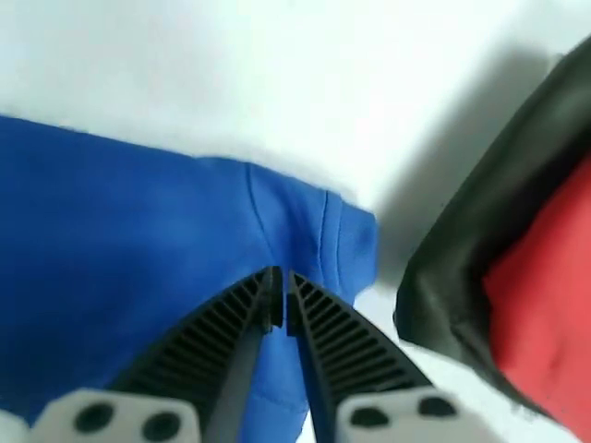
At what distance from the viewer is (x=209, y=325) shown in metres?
0.10

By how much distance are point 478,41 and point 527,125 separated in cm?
4.9

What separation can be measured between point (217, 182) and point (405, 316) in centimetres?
10.0

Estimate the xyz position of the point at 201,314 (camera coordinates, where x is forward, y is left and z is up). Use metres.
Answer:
(0.108, 0.023, -0.025)

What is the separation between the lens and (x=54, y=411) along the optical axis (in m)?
0.07

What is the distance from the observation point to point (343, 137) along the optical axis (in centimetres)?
20.0

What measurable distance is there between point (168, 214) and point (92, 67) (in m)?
0.08

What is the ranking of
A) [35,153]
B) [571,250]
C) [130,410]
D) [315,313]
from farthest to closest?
1. [35,153]
2. [571,250]
3. [315,313]
4. [130,410]

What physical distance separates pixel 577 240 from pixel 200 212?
14.5cm

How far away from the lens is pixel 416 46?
19.4 centimetres

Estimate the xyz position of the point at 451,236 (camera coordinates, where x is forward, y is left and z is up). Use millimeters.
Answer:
(171, -65, -8)

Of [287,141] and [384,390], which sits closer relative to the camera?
[384,390]

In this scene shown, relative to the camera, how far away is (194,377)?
0.09 meters

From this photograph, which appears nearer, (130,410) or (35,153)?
(130,410)

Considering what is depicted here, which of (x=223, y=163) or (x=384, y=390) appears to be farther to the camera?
(x=223, y=163)

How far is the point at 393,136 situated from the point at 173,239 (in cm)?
11.3

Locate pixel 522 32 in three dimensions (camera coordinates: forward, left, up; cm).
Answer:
(19.5, -10.7, 8.5)

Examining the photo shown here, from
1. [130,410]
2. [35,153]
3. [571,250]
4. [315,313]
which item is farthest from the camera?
[35,153]

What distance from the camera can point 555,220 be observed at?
0.15m

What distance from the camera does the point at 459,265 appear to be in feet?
0.55

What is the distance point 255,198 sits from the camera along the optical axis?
0.19m

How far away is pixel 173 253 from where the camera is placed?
0.18 meters

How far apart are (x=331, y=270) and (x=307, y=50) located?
101 mm
